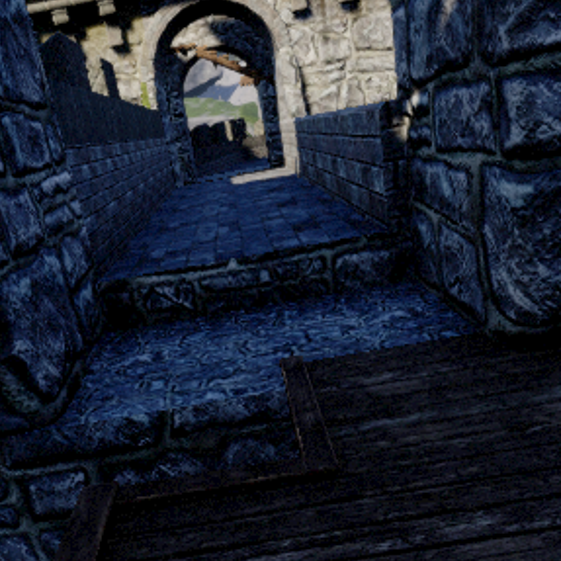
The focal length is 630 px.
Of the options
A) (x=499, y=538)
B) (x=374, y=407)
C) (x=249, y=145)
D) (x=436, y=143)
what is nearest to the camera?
(x=499, y=538)

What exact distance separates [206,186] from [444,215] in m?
9.92

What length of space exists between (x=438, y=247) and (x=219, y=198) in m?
6.82

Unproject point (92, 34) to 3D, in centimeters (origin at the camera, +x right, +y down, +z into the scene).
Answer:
(-413, -519, 1441)

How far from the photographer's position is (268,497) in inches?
103

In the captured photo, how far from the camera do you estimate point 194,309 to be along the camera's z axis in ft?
18.5

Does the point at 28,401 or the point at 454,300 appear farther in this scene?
the point at 454,300

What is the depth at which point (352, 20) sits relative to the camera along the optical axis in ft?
48.7

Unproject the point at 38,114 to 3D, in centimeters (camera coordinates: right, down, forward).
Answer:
(-181, -119, 478)

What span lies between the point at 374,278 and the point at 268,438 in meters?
2.26

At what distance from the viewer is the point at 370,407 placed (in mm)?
3357

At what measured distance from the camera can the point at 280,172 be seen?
1429 centimetres

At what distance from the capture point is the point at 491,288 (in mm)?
3944

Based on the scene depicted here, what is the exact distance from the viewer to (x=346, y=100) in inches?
597

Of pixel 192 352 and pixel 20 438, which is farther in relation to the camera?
pixel 192 352

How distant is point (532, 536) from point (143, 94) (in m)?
13.9

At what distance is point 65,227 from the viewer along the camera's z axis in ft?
16.0

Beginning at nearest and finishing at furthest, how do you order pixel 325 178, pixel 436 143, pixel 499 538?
pixel 499 538
pixel 436 143
pixel 325 178

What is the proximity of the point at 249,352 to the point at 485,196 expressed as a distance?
1.87 metres

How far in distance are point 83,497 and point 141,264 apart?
12.1 ft

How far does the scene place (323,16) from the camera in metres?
14.8

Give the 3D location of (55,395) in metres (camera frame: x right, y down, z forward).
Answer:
(-1.44, 0.74, 3.83)

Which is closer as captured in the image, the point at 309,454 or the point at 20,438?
the point at 309,454
